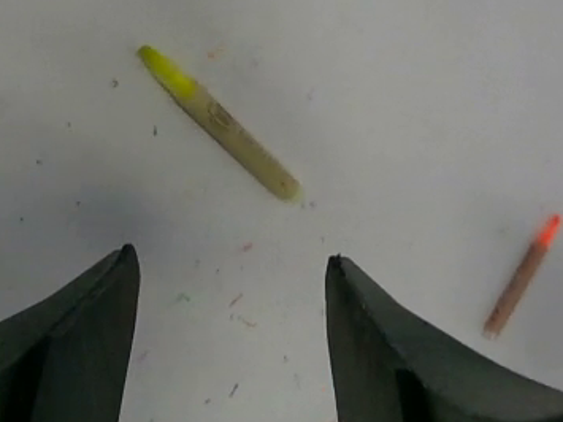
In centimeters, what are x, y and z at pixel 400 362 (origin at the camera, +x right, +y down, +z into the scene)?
(1.6, 2.0, 8.6)

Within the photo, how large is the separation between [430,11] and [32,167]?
0.711ft

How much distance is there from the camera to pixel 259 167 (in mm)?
285

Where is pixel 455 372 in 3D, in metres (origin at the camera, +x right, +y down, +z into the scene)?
(0.023, 0.021, 0.082)

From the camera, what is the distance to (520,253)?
0.46 m

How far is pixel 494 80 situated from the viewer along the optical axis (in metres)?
0.38

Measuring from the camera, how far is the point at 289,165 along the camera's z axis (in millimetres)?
296

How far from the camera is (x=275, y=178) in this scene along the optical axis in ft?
0.96

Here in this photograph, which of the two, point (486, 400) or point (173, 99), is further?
point (173, 99)

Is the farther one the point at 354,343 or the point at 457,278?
the point at 457,278

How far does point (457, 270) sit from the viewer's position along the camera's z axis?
1.367 ft

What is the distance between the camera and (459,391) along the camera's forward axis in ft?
0.24

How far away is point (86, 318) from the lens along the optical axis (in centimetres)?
10.4

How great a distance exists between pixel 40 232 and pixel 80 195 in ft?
0.07

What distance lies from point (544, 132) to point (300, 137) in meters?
0.22

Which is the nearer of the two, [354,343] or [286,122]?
[354,343]

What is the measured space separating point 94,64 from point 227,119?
6.4 cm

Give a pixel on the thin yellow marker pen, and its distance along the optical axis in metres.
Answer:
(221,122), 0.265 metres
